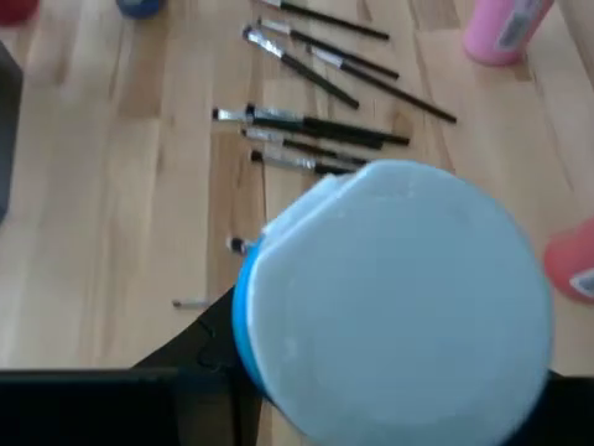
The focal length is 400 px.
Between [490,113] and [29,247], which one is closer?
[29,247]

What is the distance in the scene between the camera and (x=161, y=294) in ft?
0.914

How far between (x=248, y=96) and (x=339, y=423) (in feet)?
1.059

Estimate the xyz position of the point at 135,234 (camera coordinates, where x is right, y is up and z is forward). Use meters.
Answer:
(-0.121, -0.009, 0.296)

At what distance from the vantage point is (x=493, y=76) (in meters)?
0.341

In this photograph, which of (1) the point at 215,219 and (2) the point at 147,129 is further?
(2) the point at 147,129

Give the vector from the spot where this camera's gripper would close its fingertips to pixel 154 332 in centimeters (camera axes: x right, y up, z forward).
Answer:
(-10.3, -5.5, 15.9)

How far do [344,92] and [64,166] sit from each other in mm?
239

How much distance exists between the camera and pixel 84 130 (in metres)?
0.335

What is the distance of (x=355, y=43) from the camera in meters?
0.360

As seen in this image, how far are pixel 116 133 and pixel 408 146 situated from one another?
24.0cm

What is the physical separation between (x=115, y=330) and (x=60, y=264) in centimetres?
6.9

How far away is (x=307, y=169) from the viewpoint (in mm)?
311

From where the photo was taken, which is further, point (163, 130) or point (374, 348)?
point (163, 130)

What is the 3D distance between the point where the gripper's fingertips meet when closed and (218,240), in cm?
19.3

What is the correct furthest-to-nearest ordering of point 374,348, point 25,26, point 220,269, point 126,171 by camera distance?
point 25,26
point 126,171
point 220,269
point 374,348

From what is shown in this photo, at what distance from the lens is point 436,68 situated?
1.134ft

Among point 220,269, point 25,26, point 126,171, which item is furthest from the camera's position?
point 25,26

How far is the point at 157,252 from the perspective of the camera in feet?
0.953

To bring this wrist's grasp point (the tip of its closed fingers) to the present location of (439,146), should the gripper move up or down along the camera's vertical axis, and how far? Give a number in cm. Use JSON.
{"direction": "up", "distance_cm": 7.9}

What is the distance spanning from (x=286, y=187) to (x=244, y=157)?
0.043 metres

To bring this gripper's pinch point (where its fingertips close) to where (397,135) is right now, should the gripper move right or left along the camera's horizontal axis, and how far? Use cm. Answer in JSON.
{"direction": "right", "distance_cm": 7.4}

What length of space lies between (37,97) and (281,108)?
22.2 centimetres

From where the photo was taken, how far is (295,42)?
0.365 metres

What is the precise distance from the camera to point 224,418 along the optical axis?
52 millimetres

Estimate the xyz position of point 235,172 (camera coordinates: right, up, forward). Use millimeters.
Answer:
(-48, 39, 313)

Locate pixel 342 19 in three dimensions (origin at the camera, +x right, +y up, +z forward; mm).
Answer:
(41, 188, 372)
